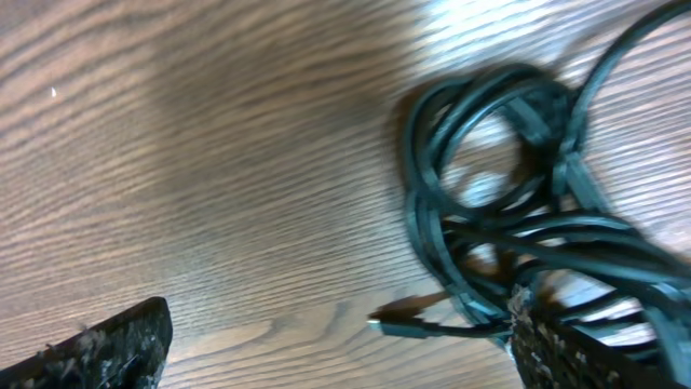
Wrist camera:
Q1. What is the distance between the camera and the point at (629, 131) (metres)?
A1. The point at (629, 131) sits about 0.126 metres away.

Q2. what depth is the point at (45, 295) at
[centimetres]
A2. 20.0 centimetres from the camera.

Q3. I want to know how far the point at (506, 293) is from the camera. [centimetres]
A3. About 15.7 centimetres.

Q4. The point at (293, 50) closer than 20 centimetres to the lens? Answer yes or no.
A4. yes

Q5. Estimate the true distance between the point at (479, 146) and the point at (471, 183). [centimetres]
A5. That's roughly 1.6 centimetres.

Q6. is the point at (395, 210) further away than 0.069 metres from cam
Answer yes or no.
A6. yes

